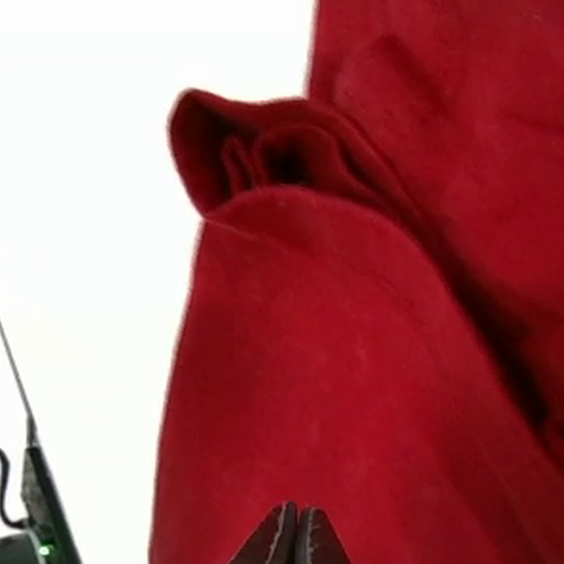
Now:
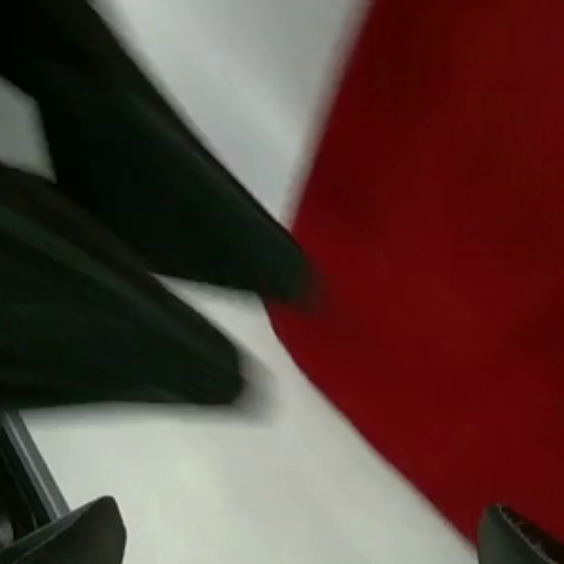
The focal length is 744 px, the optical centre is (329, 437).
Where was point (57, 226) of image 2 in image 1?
moved
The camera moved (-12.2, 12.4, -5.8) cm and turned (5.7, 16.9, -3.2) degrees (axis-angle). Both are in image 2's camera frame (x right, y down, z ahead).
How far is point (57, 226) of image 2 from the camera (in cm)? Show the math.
Match in image 1: it moved, so can't triangulate
Depth by eye ≈ 14.1 cm
